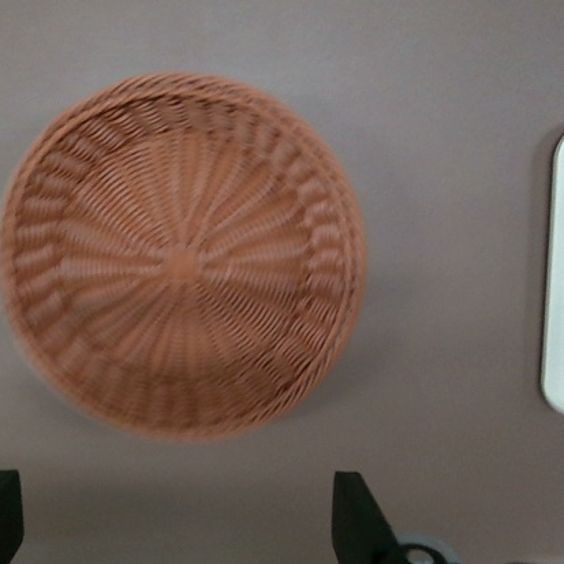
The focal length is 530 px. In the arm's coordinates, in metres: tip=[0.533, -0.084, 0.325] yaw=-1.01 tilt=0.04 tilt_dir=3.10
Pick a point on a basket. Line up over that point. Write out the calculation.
Basket: pixel (182, 254)
Spot straight below the gripper: (212, 300)
Error right in the image ≈ -0.026 m
Error up in the image ≈ 0.041 m
Image right, in the arm's axes = (cos(yaw), sin(yaw)) = (cos(-1.01), sin(-1.01)) = (0.532, -0.847)
Image up, in the arm's axes = (-sin(yaw), cos(yaw)) = (0.847, 0.532)
Move = error right × image right + error up × image up = -0.026 × (0.532, -0.847) + 0.041 × (0.847, 0.532) = (0.021, 0.044) m
Target = tip + move = (0.533, -0.084) + (0.021, 0.044) = (0.554, -0.040) m
Length of the move = √(0.021² + 0.044²) = 0.049 m
Lined up before moving (within 0.02 m)? 0.049 ≥ 0.02, so no
